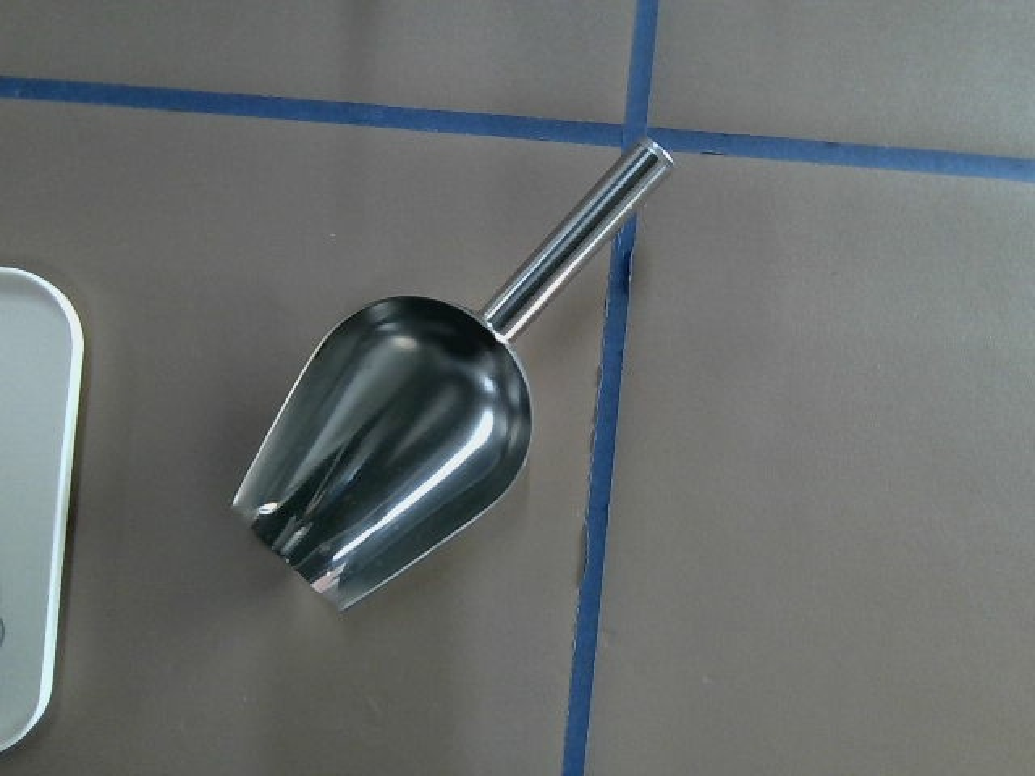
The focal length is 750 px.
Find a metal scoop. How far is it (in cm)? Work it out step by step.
Pixel: (400, 435)
Endpoints: (277, 551), (671, 158)
Apparent size = sqrt((671 - 277)**2 + (551 - 158)**2) = 556 px
Actual size ~ 23.5 cm
Depth = focal length * actual size / apparent size = 750 * 23.5 / 556 = 31.7 cm
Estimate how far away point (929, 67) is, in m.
0.336
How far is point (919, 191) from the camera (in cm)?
33.6
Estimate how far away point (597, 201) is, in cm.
28.8
